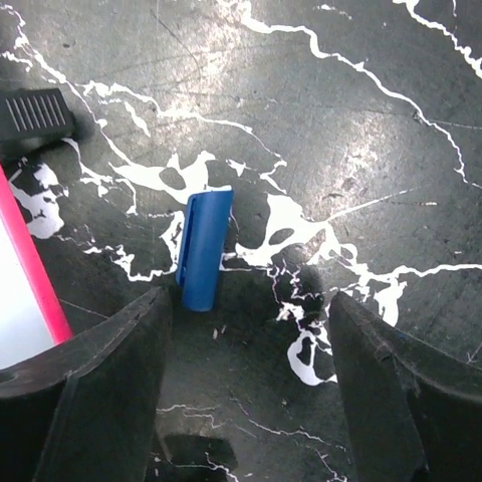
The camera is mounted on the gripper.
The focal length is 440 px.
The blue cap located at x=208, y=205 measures 0.015m across.
